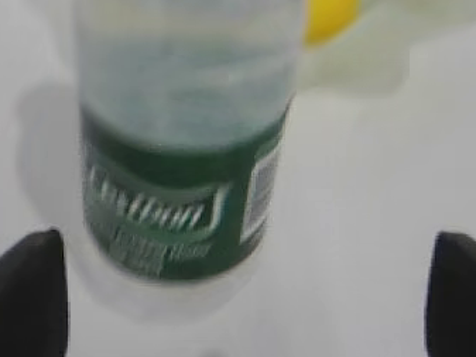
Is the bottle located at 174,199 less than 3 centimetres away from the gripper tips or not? No
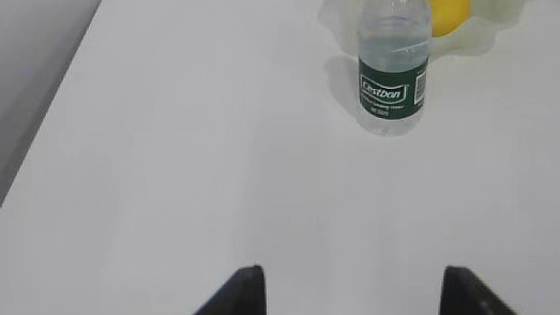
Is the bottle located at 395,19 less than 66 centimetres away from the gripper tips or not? Yes
